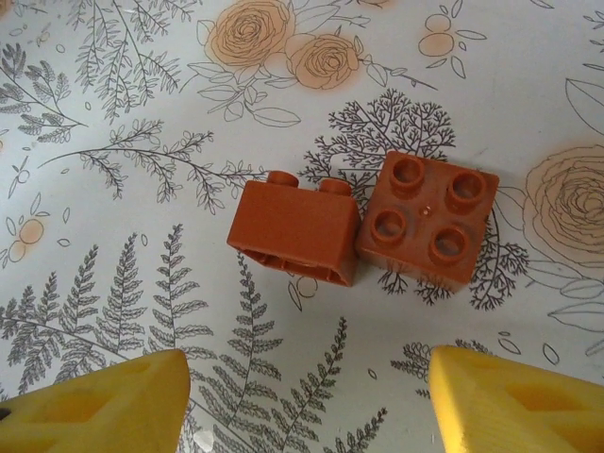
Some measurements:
Along the viewing direction, how far away is the floral tablecloth located at [112, 113]? around 168 mm
Along the viewing direction, how far away is the square brick located at [429, 231]? around 98 mm
Along the viewing direction, how far away is the point at [515, 262]? around 109 mm
Along the viewing direction, how far away is the tipped brick located at [294, 231]? around 96 mm
Along the viewing direction, how far away is the point at [534, 192]? around 114 mm
Along the viewing direction, how far away is the point at [589, 119]? around 117 mm
